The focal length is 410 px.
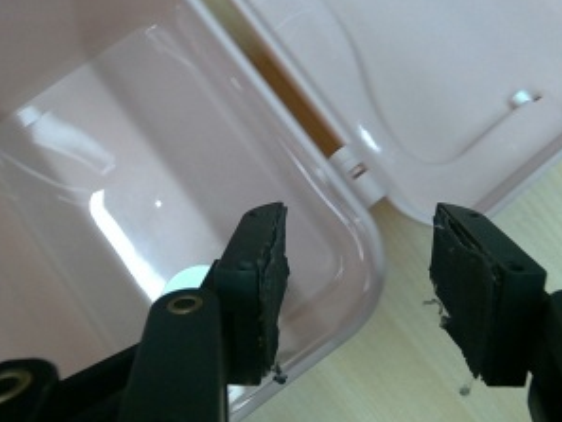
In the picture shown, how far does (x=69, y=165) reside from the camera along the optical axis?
0.269 metres

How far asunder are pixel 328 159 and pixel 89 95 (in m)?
0.209

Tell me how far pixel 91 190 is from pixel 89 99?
5.9 cm

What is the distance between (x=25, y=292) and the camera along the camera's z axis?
24.1cm

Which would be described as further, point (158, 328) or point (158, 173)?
point (158, 173)

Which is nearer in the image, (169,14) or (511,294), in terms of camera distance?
(511,294)

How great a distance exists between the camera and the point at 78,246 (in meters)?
0.261

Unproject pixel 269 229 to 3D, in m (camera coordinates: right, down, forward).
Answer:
(-0.002, 0.004, 0.087)

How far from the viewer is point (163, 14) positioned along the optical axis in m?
0.272

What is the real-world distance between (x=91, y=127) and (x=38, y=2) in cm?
7.6

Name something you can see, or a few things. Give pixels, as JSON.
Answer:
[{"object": "lid", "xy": [491, 69]}]

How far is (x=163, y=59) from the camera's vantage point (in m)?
0.271

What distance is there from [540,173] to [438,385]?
0.499 feet

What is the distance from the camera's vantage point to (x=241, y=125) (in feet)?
0.858

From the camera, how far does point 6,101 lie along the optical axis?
268mm

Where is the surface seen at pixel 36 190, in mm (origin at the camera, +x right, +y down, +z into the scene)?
(-150, -13, 268)

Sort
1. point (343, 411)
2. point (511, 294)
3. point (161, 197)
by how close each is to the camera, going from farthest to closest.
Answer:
point (161, 197) > point (343, 411) > point (511, 294)

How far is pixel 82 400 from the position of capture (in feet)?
0.208
